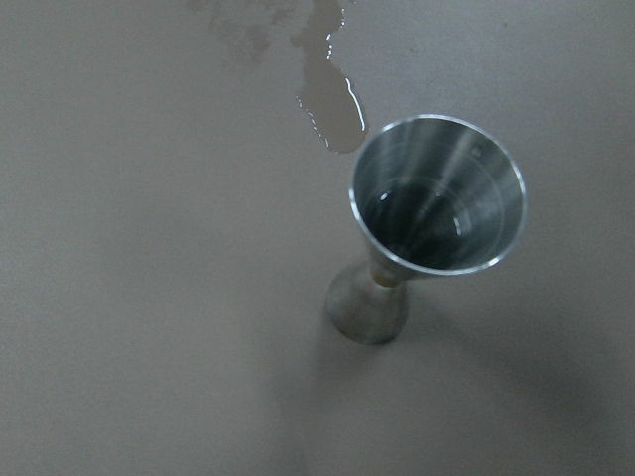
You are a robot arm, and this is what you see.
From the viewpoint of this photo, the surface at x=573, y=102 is 0.287 metres away.
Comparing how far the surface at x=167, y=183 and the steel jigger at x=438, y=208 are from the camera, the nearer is the steel jigger at x=438, y=208.
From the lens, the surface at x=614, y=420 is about 0.216 metres away.
